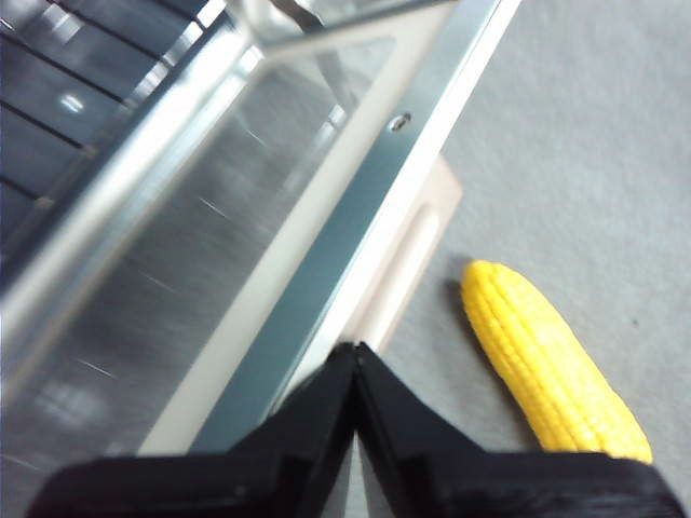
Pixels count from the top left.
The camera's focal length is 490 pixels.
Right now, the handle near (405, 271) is 39 millimetres from the gripper tips.
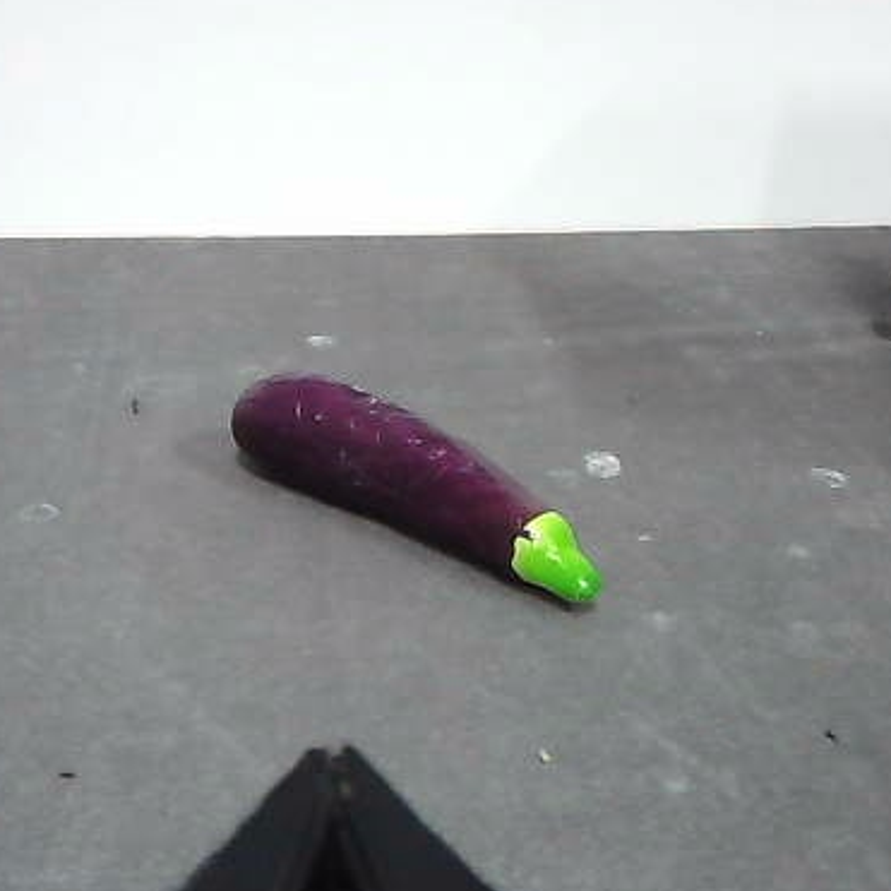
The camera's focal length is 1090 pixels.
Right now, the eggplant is 282 millimetres from the gripper tips.
